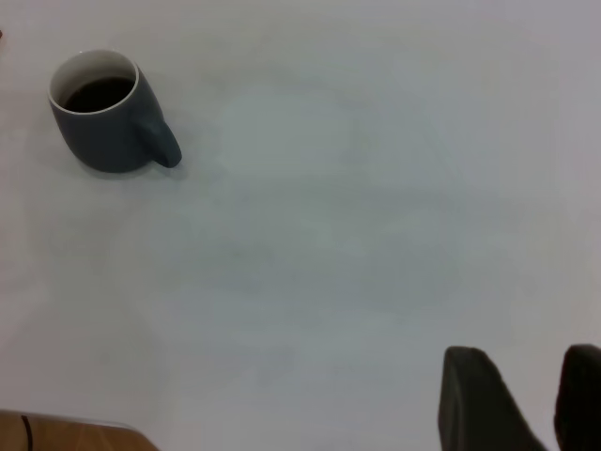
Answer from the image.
If I'm looking through this camera, how far away is the surface at <295, 30>?
66 cm or so.
Give me the depth of the surface at <387, 189>.
56 cm, roughly.
the camera and the surface at <26, 427> less than 25 cm apart? Yes or no?
no
Along the viewing direction, how far away is the surface at <174, 50>?
Estimated at 65 cm.
